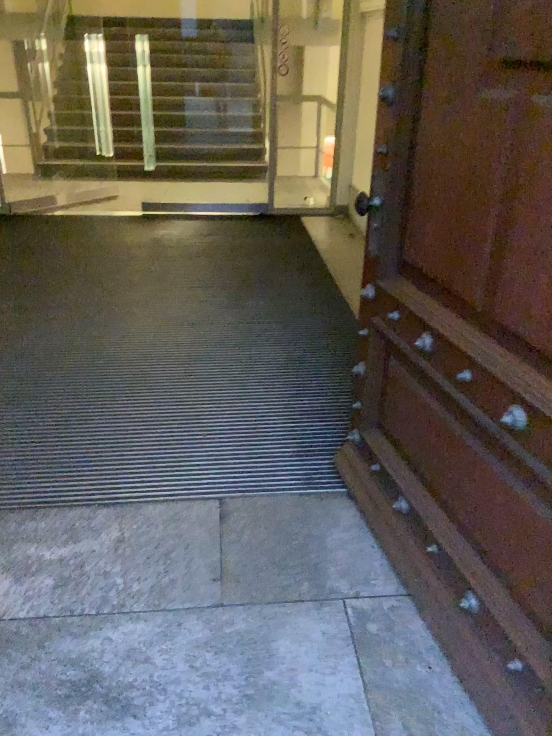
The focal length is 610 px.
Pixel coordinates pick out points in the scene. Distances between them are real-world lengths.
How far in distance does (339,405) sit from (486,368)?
4.64 ft

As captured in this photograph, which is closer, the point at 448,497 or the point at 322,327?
the point at 448,497

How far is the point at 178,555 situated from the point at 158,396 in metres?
1.04

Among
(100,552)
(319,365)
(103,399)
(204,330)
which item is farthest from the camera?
(204,330)

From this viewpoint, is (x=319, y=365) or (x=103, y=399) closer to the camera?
(x=103, y=399)

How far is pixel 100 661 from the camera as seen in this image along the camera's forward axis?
1.64 meters

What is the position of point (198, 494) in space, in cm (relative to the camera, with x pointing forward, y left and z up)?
(226, 28, -50)

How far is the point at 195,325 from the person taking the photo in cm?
362

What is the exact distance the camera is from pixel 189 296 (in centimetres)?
401

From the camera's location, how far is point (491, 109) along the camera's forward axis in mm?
1340

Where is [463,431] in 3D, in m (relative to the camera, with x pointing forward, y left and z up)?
(1.62, -0.50, -0.19)

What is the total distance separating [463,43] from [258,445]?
1651 mm

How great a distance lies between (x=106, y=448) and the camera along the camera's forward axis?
8.25ft

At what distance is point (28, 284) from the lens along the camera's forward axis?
4.13 metres

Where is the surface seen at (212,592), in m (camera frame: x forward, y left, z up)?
(1.86, 0.19, -0.71)

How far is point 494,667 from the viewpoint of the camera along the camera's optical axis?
1.55 m

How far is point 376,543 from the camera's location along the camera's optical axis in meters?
2.05

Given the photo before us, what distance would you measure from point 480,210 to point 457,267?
0.58ft

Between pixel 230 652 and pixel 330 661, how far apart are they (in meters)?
0.28

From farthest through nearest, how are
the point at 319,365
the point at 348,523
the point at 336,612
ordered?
the point at 319,365, the point at 348,523, the point at 336,612

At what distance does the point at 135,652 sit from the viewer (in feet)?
5.47

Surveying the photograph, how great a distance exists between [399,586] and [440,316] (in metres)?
0.85

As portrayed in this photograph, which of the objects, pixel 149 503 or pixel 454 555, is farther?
pixel 149 503
